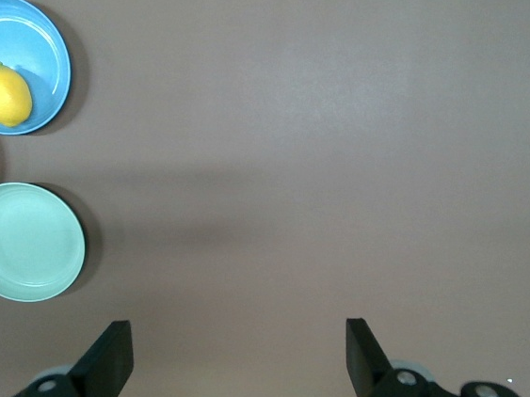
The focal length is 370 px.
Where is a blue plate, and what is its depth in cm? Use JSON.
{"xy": [5, 29], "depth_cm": 53.7}
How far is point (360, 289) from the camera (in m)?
0.61
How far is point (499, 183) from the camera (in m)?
0.58
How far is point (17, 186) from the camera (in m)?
0.57
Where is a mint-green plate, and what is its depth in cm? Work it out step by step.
Position in the image: (22, 236)
Edges: (23, 183), (23, 301)
Span in pixels = 301 - 183 = 118 px
Real span: about 19.8 cm
Depth = focal length * real span / span in pixels = 370 * 19.8 / 118 = 62.1 cm
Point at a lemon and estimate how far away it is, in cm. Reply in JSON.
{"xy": [3, 91], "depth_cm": 50.0}
